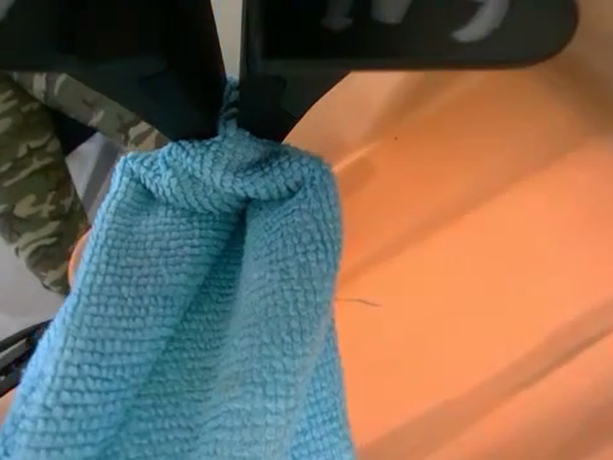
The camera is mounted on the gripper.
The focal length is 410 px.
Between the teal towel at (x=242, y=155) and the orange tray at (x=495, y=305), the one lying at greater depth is the orange tray.
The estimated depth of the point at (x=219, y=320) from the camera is 9.2 cm.
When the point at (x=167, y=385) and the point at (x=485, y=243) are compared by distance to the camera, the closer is the point at (x=167, y=385).
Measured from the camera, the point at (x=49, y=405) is 7.5 cm away.
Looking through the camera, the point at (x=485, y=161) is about 21.9 cm away.
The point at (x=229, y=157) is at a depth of 8.3 cm.
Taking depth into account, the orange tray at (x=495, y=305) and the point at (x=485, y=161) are 7.4 cm apart.
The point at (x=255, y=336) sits 7.9 cm from the camera.
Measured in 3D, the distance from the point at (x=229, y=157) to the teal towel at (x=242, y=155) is 0.3 cm.
